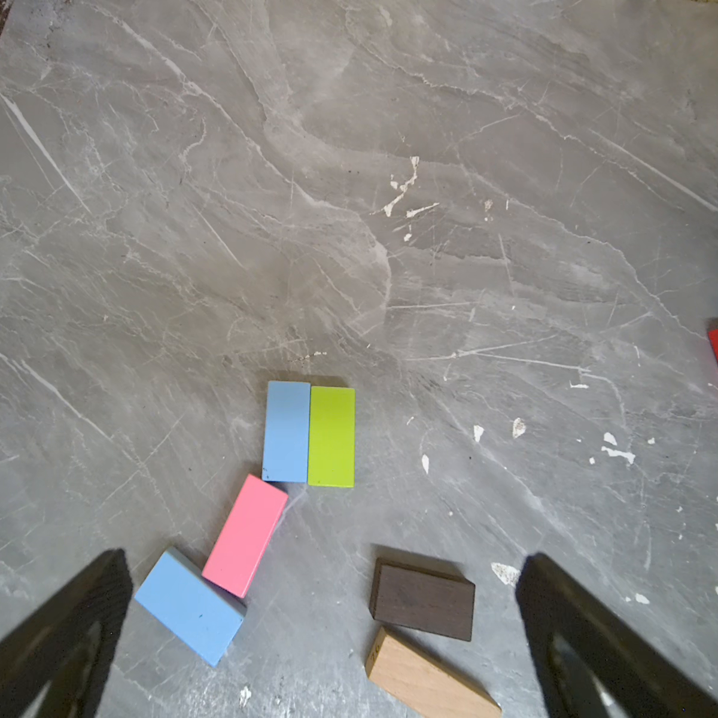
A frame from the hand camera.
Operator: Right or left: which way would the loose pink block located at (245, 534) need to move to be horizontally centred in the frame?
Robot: Right.
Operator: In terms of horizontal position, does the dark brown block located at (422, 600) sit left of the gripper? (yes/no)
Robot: No.
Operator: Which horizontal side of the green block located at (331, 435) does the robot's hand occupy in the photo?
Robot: Left.
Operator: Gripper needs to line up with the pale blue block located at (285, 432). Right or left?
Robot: Left.
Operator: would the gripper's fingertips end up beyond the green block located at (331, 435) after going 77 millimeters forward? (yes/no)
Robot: No.
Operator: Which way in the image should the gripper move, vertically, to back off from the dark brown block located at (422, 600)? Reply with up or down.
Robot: Up.
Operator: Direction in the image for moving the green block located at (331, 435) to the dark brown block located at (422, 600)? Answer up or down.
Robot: Down.
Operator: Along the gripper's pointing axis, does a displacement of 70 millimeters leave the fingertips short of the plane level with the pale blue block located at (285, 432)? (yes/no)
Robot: Yes.
